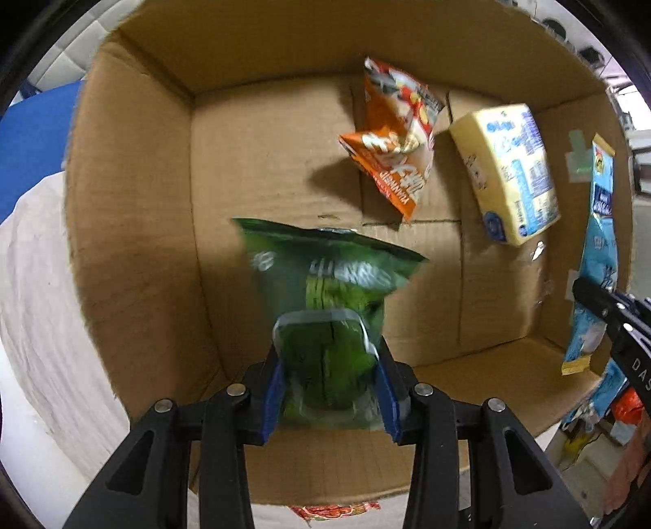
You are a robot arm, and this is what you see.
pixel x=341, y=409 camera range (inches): 3.8
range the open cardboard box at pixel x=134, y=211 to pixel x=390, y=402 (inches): 6.1
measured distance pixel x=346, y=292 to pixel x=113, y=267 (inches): 4.6
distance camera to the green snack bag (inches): 3.6
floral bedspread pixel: not in this picture
